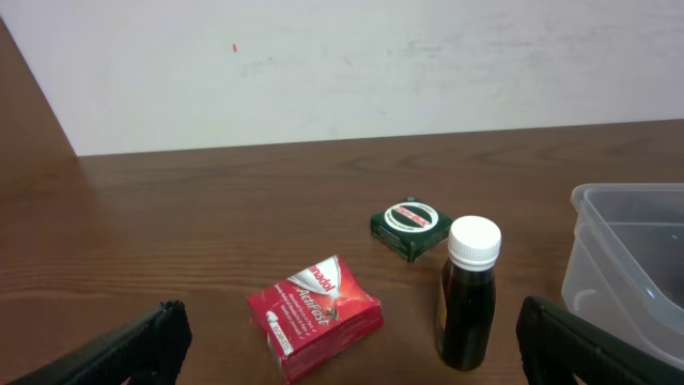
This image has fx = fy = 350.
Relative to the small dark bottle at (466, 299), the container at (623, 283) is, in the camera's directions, 9.3 cm to the right, 1.2 cm up and 0.9 cm back.
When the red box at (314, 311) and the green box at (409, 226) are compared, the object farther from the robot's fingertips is the green box.
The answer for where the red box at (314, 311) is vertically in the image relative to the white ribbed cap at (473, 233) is down.
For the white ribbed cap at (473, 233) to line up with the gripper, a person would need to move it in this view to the left.
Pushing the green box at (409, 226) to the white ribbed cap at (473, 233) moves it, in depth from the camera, closer
